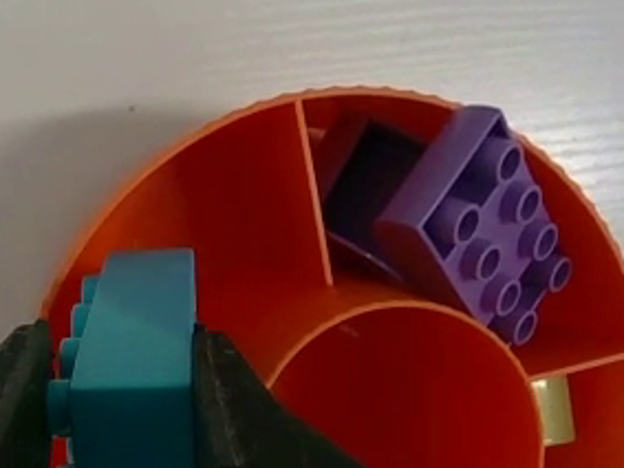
### Looking at this photo, what's the depth of the point at (362, 279)?
about 0.206 metres

### How far is the point at (206, 65) from where the picture was taken?
about 0.278 metres

### From the viewpoint of this shot, is the point at (556, 305) under 0.12 metres away? Return a boolean.
false

### Could you figure out which of the point at (587, 343) and the point at (248, 18) is farther away?
the point at (248, 18)

### Quick one: depth of the point at (567, 427)?
about 0.236 metres

### What distance separates the point at (184, 177) from the camera?
about 0.205 metres

